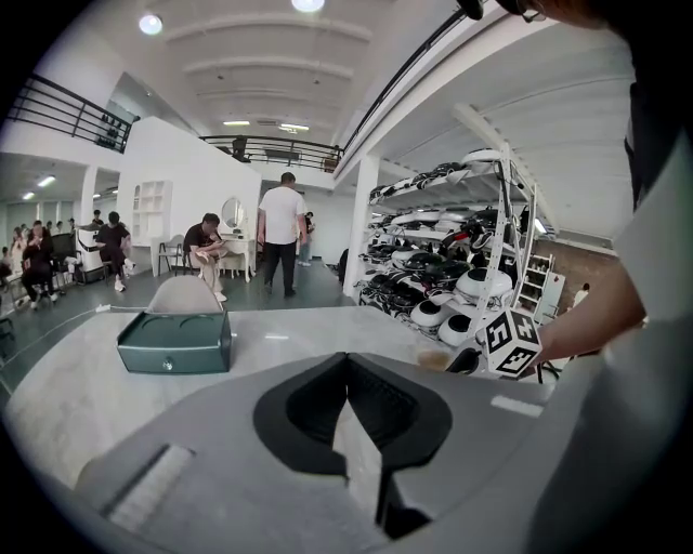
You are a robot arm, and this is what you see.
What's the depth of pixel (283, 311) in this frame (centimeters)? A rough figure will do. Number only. 59
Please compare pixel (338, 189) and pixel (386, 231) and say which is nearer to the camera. pixel (386, 231)
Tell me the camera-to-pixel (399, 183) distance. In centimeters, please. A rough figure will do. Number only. 160
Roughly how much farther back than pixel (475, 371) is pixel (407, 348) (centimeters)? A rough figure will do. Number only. 24
